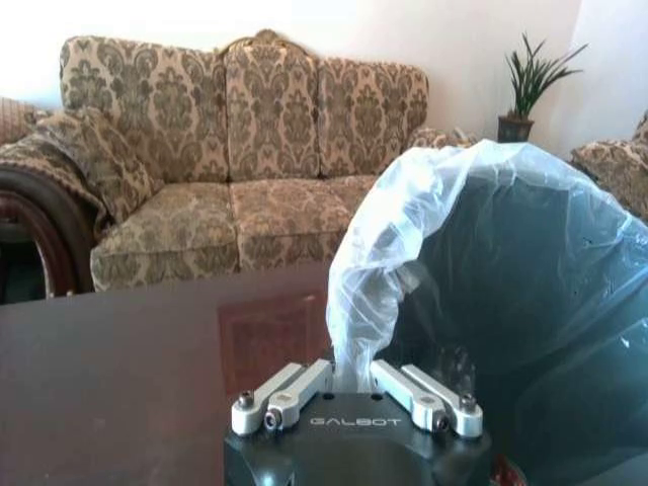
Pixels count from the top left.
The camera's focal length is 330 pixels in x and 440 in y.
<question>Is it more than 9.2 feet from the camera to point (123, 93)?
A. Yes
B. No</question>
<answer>B.</answer>
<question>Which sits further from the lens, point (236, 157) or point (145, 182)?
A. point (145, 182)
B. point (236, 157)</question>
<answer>B.</answer>
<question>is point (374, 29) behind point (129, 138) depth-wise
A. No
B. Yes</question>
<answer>B.</answer>
